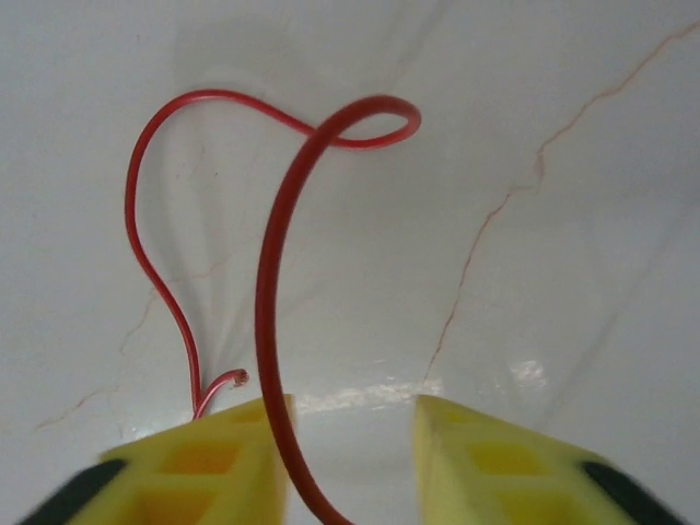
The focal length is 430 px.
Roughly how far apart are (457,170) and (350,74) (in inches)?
1.76

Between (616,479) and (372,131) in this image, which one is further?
(372,131)

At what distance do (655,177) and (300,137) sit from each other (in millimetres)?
111

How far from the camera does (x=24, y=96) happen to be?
0.480ft

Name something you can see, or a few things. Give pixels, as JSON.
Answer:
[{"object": "red cable", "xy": [269, 275]}]

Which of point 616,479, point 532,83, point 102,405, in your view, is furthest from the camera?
point 102,405

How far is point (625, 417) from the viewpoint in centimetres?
14.7

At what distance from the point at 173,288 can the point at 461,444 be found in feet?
0.393

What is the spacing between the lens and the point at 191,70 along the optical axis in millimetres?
138

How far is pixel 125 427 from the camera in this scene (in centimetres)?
17.1

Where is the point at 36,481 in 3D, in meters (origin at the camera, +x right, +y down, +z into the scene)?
(-0.133, 0.094, 0.182)

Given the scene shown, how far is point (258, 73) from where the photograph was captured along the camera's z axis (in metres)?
0.136

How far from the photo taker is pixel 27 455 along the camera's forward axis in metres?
0.180

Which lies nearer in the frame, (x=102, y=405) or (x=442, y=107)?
(x=442, y=107)

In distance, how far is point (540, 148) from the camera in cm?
13.2

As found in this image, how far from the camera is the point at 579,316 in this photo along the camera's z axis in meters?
0.141

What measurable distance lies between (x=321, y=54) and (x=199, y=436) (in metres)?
0.113

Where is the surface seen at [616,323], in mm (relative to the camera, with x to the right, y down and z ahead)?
(88, 20, 140)
